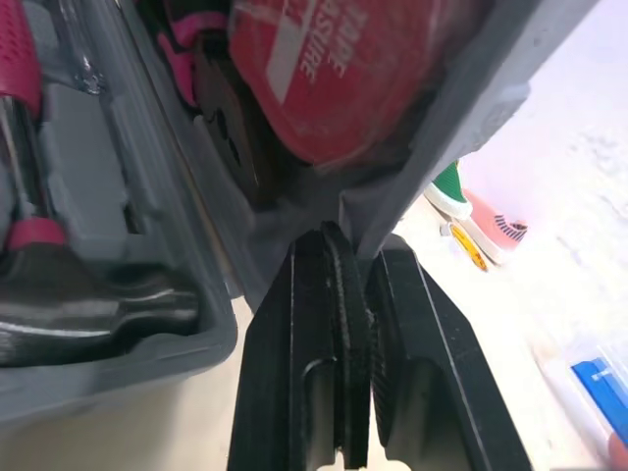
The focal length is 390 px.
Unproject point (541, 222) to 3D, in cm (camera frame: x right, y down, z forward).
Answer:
(37.6, -2.9, 63.8)

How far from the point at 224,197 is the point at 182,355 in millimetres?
55

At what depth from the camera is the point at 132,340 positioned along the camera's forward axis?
0.309 feet

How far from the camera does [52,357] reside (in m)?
0.079

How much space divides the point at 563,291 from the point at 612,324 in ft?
0.250

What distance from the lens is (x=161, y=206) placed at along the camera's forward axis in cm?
13.0

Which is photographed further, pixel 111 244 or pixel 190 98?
pixel 190 98

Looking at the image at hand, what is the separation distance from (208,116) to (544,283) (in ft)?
2.149

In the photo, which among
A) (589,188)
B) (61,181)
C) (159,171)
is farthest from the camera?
(589,188)

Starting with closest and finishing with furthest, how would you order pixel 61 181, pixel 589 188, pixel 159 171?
pixel 61 181 < pixel 159 171 < pixel 589 188

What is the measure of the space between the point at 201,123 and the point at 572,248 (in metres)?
0.656

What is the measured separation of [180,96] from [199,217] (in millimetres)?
51

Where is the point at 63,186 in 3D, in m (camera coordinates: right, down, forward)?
(-0.072, -0.015, 0.109)

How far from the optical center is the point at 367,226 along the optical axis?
0.074 metres

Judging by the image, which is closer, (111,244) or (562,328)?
(111,244)

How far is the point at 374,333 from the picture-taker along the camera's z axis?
0.064 m

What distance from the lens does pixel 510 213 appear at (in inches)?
26.15

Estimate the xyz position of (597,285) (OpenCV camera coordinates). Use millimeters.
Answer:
(435, 70, 589)

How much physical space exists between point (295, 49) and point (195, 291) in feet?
0.236

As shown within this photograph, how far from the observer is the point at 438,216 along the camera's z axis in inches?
23.58

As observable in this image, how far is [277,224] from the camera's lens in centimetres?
11.5

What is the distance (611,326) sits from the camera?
0.575 m
